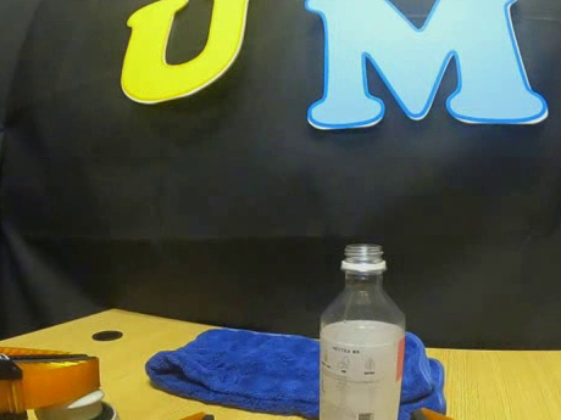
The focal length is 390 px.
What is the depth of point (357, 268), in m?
0.259
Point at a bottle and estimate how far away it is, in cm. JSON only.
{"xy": [362, 319], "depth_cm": 24.8}
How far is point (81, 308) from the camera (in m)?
0.835
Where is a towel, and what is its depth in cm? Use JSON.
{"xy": [249, 370], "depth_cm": 43.4}
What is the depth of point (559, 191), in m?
0.472
